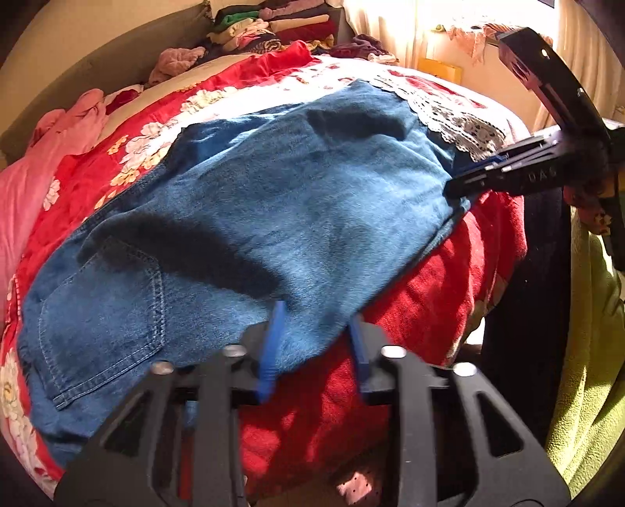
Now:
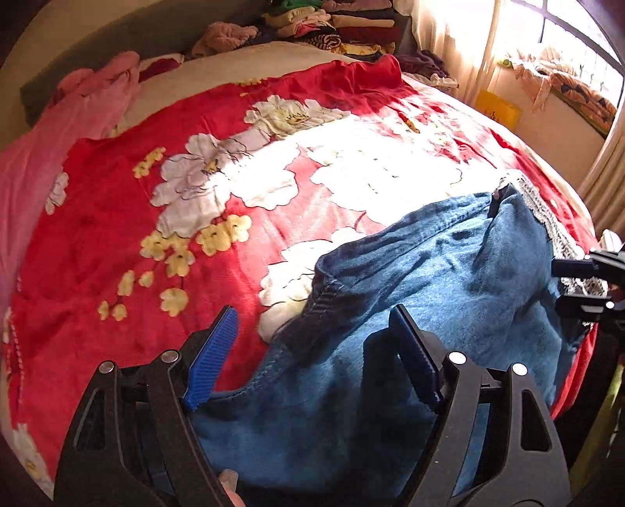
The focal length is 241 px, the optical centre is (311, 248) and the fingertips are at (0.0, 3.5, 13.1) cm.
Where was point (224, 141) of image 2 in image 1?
[165, 123]
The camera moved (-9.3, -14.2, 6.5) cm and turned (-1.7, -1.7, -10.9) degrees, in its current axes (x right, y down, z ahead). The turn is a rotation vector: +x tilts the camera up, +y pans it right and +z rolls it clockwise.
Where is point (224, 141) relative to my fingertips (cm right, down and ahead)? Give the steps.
Match in image 1: (165, 123)
Lens distortion: too large to triangulate
Depth by eye ≈ 25.7 cm
Right of the camera ≈ -10.6 cm
Down from the camera ≈ -13.0 cm
From the fingertips = (right, down, depth) − fingertips = (-10.6, -13.0, 25.7) − (0.0, 3.5, 13.1) = (-10.6, -16.5, 12.6) cm
Would closing now pinch that exact spot? no
